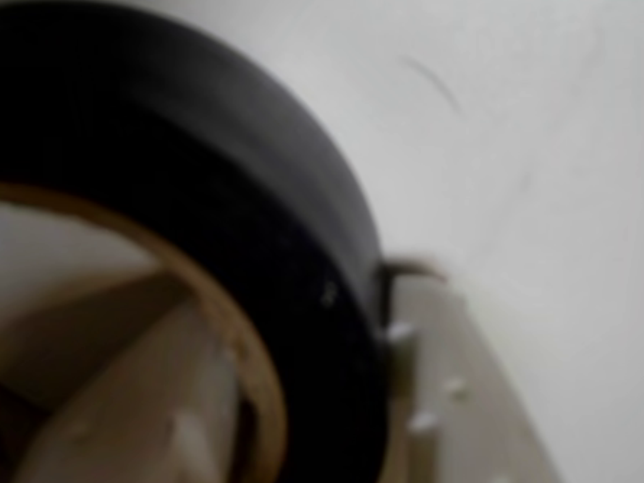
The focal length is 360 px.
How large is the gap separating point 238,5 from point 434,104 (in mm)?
60

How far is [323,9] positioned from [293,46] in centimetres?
1.2

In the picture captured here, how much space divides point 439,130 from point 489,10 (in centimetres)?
3.4

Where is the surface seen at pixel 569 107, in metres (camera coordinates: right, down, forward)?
(0.072, -0.039, 0.098)

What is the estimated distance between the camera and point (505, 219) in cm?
11.1

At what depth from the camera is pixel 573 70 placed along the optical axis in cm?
9.4

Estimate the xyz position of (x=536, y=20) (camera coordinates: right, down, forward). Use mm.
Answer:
(58, -60, 90)

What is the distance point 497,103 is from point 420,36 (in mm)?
29

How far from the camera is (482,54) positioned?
0.305ft

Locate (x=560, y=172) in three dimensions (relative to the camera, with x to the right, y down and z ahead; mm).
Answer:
(73, -21, 106)

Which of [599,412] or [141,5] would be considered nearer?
[141,5]

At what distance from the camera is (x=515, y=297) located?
0.122 metres

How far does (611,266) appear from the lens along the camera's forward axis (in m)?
0.117

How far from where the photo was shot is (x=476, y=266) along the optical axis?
0.385 ft

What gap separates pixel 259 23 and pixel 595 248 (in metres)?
0.124

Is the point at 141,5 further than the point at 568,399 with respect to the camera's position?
No

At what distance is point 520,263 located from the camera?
11.7cm

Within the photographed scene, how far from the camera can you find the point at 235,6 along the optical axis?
0.292ft

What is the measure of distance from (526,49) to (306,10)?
61 millimetres

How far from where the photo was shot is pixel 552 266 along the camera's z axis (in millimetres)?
117
